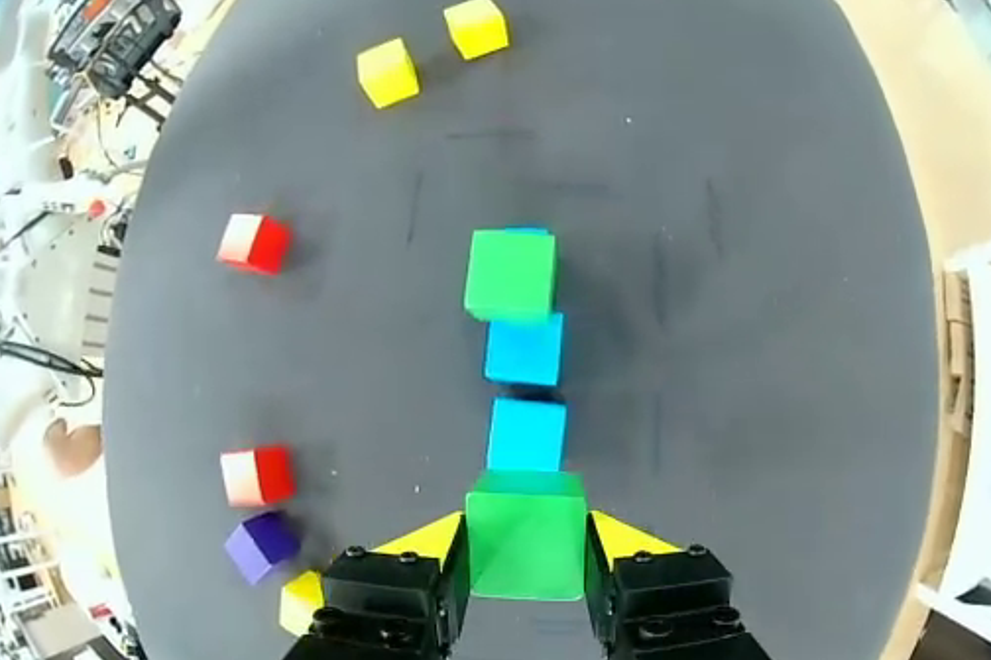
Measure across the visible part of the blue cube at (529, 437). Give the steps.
Physical span ≈ 3.0 cm
Opposite edges: (490, 433), (562, 441)
Apparent span = √((562 − 490)² + (441 − 433)²) = 72 px
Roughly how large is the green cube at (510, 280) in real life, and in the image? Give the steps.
Physical span ≈ 3.3 cm
Opposite edges: (510, 230), (510, 321)
Apparent span = 321 − 230 = 91 px
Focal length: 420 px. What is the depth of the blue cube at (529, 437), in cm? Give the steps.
Distance from the camera = focal length × physical span ÷ apparent span = 420 × 3.0 ÷ 72 = 17.5 cm
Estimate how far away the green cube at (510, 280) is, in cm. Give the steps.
Distance from the camera = focal length × physical span ÷ apparent span = 420 × 3.3 ÷ 91 = 15.2 cm
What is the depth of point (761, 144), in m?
0.20
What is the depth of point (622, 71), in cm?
20.5
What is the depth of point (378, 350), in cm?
20.5
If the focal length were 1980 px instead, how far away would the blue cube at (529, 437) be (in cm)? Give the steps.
Distance from the camera = focal length × physical span ÷ apparent span = 1980 × 3.0 ÷ 72 = 82.5 cm
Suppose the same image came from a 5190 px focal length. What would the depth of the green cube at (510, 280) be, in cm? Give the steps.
Distance from the camera = focal length × physical span ÷ apparent span = 5190 × 3.3 ÷ 91 = 188.2 cm
